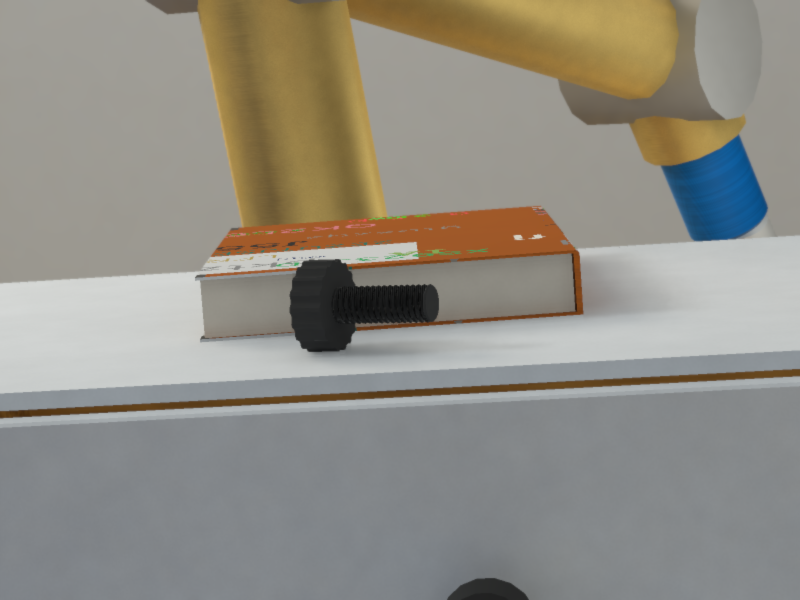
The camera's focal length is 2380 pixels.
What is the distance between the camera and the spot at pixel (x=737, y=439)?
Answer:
Depth: 668 mm.
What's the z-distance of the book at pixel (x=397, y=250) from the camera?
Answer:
About 826 mm from the camera.
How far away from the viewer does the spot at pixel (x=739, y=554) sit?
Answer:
673 mm, roughly.
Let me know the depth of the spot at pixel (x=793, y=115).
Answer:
The camera is 4420 mm from the spot at pixel (x=793, y=115).
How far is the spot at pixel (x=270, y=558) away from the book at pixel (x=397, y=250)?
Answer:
It's about 169 mm.
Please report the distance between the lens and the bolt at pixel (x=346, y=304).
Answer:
734 mm.
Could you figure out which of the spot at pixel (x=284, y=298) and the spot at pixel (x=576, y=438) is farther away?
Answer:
The spot at pixel (x=284, y=298) is farther.
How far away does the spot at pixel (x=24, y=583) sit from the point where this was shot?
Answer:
I'd estimate 699 mm.
